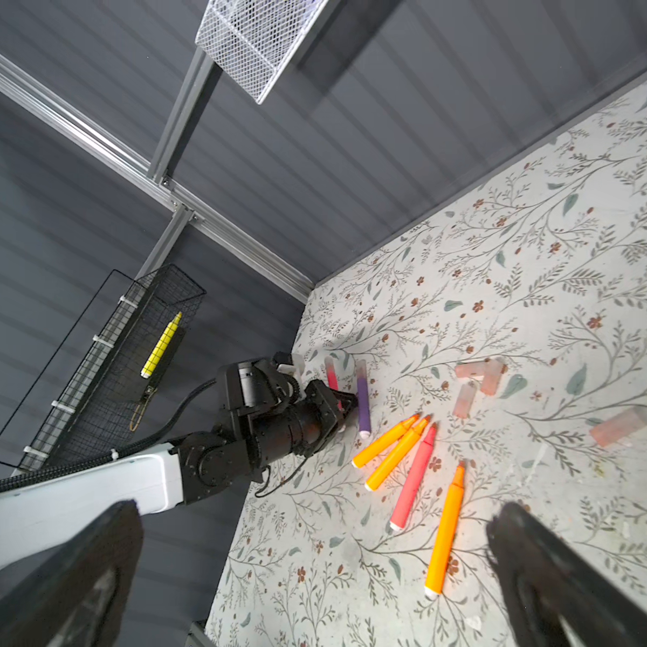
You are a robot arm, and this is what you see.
Is the separation between the orange pen at pixel [455, 493] and the tool tip below 0.2 m? True or false?
false
Is the separation between the pink pen at pixel [423, 454] and the tool tip below 0.26 m? True or false?
false
